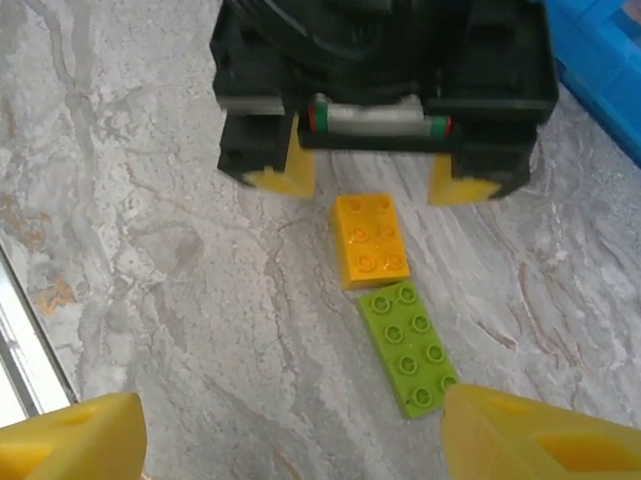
**Question:** From this photo, how wide is the orange brick at pixel [373, 258]? Tell me briefly.
**Answer:** Probably around 34 mm.

**Question:** Given the green brick at pixel [419, 370] and the blue tray, return the one closer to the camera. Tell me briefly.
**Answer:** The green brick is closer.

**Question:** How long is the green brick at pixel [419, 370] at its longest point? Tell me briefly.
**Answer:** 62 mm, roughly.

**Question:** Along the viewing direction, how far away is the orange brick at pixel [373, 258]? Tell me briefly.
**Answer:** Its depth is about 248 mm.

**Question:** What's the physical length of the orange brick at pixel [373, 258]? Tell me briefly.
**Answer:** I'd say 50 mm.

